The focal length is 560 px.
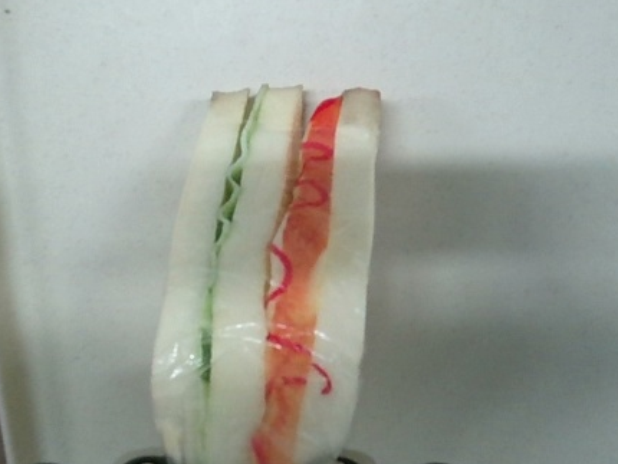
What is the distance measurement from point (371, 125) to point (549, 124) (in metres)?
0.061

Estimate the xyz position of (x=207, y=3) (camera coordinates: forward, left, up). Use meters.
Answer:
(0.171, 0.031, 0.070)

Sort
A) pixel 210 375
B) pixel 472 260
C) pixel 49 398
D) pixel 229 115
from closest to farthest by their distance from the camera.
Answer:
pixel 210 375, pixel 229 115, pixel 472 260, pixel 49 398

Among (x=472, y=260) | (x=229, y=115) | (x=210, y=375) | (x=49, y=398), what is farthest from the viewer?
(x=49, y=398)

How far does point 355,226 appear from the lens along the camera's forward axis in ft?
0.433

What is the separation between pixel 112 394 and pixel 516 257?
152 millimetres

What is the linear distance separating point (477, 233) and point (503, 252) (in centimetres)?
1.1

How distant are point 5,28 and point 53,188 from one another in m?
0.052

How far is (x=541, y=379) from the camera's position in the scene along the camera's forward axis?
0.193 metres

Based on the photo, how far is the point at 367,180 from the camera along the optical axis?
13.9 centimetres

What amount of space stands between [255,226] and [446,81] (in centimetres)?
8.0

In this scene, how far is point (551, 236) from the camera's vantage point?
7.14 inches

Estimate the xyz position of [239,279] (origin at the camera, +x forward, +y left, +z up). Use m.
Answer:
(0.126, 0.016, -0.011)

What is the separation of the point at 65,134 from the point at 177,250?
77mm

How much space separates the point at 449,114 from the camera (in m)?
0.174

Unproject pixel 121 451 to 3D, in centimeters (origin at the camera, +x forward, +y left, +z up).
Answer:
(20.9, 7.2, -8.4)

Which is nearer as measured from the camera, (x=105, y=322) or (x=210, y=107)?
(x=210, y=107)

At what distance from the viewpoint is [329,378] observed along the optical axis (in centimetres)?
11.4

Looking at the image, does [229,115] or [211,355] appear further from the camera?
[229,115]

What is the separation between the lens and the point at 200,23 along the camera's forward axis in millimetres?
172

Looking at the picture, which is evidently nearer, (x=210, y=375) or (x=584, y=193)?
(x=210, y=375)

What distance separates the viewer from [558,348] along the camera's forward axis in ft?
0.624

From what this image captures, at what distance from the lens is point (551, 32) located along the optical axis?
167 mm
